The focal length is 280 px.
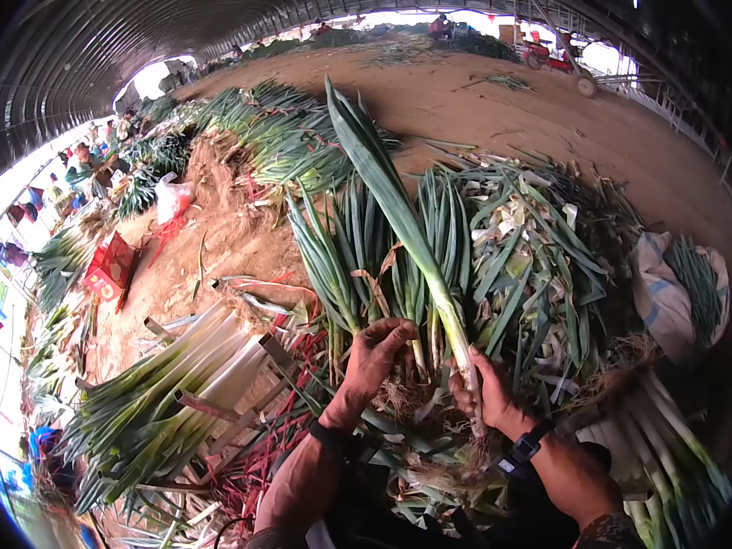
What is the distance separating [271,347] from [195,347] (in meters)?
0.25

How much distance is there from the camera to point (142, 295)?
1.26 meters

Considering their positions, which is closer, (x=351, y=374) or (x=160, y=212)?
(x=351, y=374)

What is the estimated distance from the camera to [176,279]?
130.6 centimetres

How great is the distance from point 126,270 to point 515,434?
2134 millimetres

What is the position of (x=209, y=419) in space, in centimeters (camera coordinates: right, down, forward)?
(-41.8, 38.7, 59.2)

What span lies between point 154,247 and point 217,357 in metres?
1.44

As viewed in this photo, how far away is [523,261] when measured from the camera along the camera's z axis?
0.79m

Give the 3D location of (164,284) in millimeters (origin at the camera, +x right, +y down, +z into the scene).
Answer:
(-1137, 59, 1293)

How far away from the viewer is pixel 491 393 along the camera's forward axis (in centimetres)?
34.1

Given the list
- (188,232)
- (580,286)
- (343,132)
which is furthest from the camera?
(188,232)

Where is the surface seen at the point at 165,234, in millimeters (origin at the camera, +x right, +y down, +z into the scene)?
(-1371, -268, 1545)

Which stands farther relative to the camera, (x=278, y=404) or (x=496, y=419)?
(x=278, y=404)

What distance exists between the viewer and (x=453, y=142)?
1712 mm

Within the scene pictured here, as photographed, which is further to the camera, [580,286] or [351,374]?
[580,286]

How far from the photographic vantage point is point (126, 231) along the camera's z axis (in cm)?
170.0

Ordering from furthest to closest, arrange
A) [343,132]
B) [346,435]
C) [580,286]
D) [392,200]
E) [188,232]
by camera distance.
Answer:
[188,232] > [580,286] > [343,132] > [392,200] > [346,435]

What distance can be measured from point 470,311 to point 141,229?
93.39 inches

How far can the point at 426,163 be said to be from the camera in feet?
5.16

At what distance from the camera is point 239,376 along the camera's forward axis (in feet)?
2.08

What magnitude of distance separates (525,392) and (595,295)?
0.39m

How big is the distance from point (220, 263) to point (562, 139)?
105.66 inches

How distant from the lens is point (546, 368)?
749 mm
